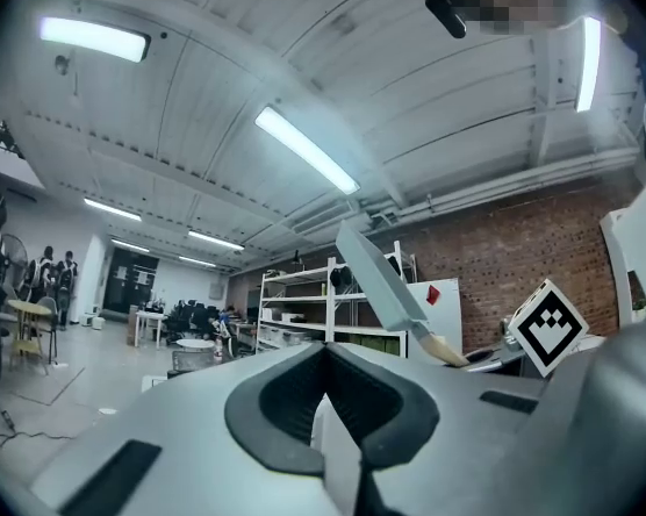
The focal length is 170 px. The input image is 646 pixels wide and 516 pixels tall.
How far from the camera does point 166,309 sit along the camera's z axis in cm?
445.7

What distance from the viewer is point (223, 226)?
142.14 inches

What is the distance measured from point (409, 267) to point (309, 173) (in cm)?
185.8

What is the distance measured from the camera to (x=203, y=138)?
1.541m

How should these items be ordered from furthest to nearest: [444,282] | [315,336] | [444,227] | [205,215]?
[205,215]
[315,336]
[444,227]
[444,282]

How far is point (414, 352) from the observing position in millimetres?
1528

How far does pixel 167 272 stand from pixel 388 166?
6763 mm

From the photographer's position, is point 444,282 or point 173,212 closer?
point 444,282

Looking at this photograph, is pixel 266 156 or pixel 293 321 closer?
pixel 266 156

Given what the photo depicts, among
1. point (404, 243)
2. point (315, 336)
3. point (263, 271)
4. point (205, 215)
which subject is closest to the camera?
point (404, 243)

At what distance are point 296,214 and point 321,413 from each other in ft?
8.640

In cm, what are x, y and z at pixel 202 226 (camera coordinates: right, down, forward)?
(-280.5, -75.1, 359.7)

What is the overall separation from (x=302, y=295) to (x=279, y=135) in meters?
3.073

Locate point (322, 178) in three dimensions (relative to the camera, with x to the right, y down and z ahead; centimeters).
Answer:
(-0.8, -107.5, 224.0)

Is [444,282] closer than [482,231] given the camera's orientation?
Yes

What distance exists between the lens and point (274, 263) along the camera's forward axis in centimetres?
483.8

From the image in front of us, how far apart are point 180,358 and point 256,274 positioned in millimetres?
4180

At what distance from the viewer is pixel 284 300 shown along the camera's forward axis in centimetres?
315.0

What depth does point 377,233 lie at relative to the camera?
286.8 centimetres

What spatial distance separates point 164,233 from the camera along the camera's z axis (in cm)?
389.1

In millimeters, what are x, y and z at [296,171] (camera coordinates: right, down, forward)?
(-341, -1131, 2137)

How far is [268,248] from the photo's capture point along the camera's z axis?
479.1 cm

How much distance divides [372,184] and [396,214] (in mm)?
542
